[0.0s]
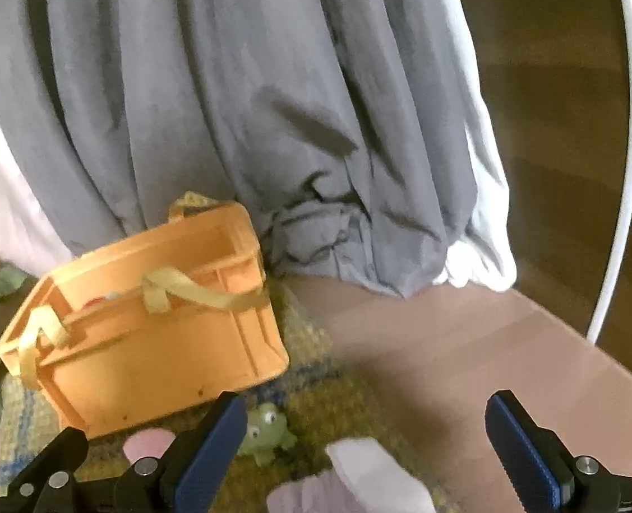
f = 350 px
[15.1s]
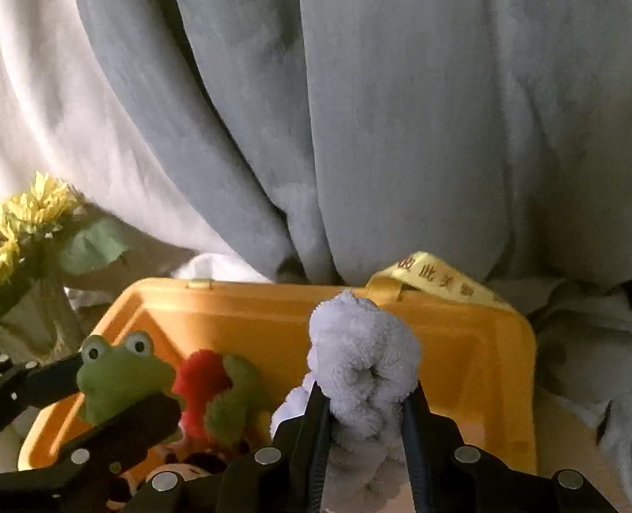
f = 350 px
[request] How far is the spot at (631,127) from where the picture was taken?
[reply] 11.3 cm
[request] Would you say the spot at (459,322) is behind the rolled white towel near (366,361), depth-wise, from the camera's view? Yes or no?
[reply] Yes
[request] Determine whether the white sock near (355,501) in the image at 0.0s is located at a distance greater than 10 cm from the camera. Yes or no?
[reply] Yes
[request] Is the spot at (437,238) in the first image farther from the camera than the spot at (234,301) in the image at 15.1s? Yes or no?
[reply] Yes
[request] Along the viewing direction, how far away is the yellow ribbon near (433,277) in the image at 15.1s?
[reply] 17.7 cm
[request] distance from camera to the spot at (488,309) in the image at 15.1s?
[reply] 17.5 cm
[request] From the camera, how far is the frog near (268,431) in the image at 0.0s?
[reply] 23.8 cm
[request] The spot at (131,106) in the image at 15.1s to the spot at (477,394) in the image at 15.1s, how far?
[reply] 32.6 cm
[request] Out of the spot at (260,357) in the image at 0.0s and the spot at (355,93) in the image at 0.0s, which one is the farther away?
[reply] The spot at (355,93) in the image at 0.0s
